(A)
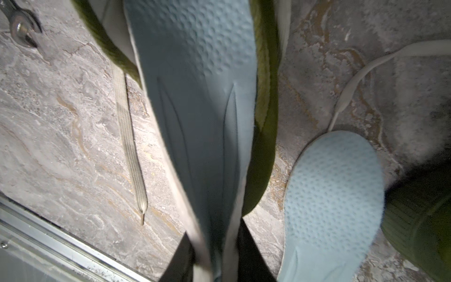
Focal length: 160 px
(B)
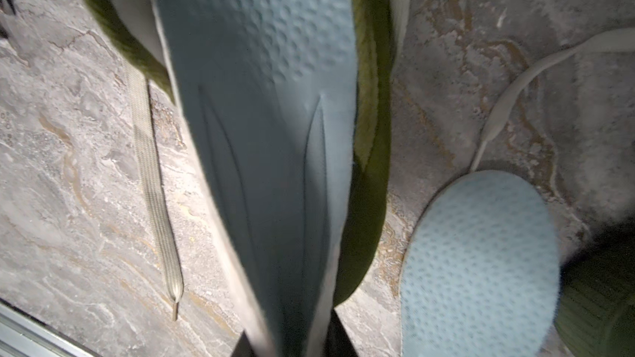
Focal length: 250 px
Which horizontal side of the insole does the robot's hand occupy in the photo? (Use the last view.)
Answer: left
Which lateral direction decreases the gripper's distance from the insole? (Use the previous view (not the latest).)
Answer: right
